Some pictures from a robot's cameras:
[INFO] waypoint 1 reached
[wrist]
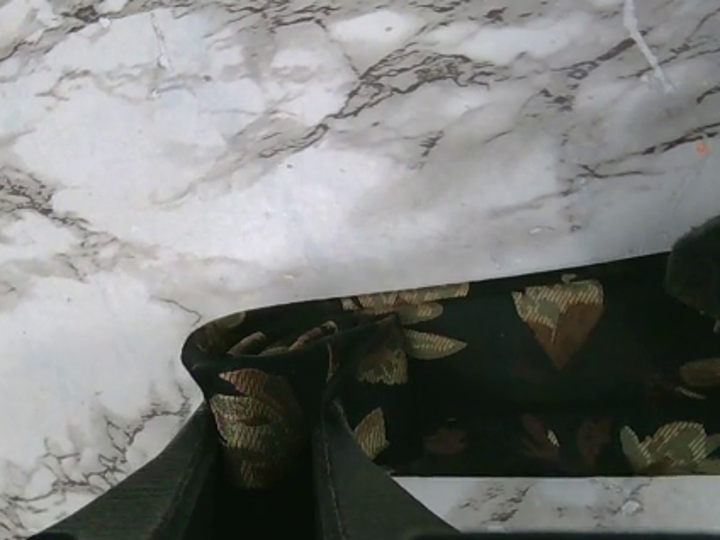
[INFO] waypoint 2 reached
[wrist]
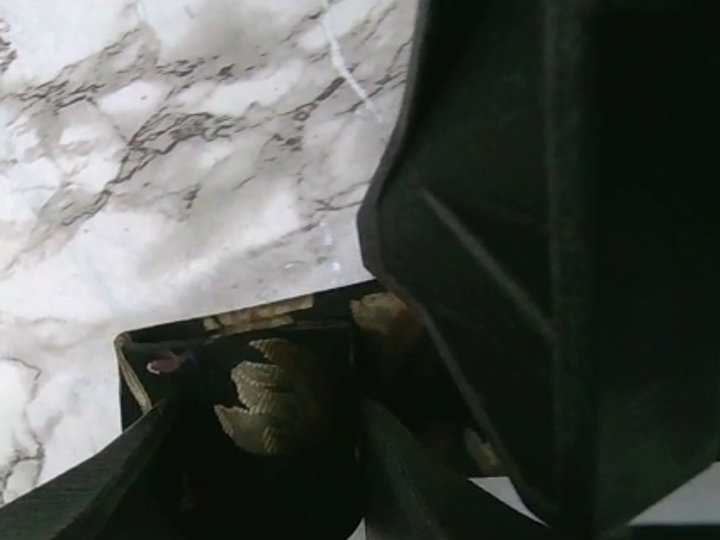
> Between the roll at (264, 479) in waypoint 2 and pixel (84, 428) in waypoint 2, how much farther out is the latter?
About 3.1 inches
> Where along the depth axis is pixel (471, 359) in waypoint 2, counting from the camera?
About 3.9 inches
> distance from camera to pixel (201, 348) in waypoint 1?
About 5.9 inches
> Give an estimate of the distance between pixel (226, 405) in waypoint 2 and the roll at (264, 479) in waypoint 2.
About 0.7 inches
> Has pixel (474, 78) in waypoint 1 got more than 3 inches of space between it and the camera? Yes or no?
Yes
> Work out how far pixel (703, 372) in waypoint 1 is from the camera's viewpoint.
About 6.7 inches
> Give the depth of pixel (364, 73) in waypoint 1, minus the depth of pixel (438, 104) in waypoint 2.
3.7 inches
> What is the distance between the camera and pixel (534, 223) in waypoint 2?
About 3.2 inches
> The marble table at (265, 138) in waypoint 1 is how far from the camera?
About 7.7 inches
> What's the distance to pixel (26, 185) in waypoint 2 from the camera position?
About 8.4 inches
